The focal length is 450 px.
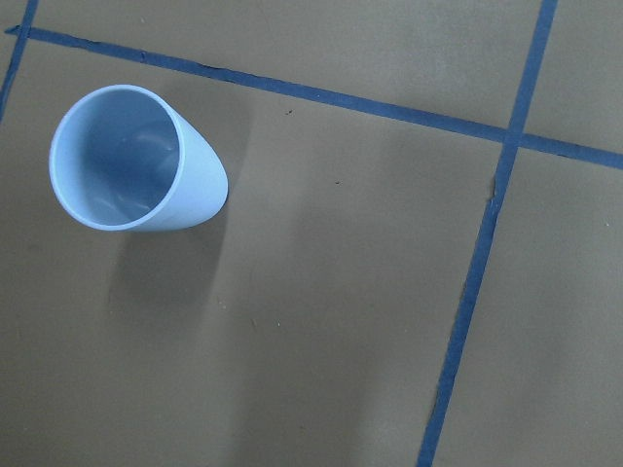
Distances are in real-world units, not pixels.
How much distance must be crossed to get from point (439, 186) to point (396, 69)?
0.296 feet

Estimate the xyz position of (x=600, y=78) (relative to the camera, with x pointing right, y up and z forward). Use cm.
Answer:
(19.4, 10.4, 30.3)

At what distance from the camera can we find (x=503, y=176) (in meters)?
0.308

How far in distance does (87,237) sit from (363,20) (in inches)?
10.56

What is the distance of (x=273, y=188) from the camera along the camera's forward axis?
0.333 m

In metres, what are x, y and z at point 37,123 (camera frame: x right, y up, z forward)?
(-0.225, 0.089, 0.367)

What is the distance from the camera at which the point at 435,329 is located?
0.309 metres

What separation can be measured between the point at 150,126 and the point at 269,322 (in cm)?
15.7

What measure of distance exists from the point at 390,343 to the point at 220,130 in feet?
0.658

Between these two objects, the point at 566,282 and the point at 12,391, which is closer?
the point at 566,282

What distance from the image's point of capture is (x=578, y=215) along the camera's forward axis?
299mm

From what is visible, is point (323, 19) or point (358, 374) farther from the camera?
point (323, 19)

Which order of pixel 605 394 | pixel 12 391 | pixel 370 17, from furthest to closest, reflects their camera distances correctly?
pixel 12 391
pixel 370 17
pixel 605 394

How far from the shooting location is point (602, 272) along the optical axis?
0.966ft

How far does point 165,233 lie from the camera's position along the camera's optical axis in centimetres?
34.3

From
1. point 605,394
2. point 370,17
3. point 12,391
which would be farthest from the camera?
point 12,391

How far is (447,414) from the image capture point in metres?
0.304

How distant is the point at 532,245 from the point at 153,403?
294mm

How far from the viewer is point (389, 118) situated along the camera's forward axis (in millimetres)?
323

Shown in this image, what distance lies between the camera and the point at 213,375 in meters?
0.330

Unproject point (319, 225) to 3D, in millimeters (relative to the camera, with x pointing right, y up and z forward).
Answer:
(5, 5, 325)

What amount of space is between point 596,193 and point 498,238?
0.069 metres
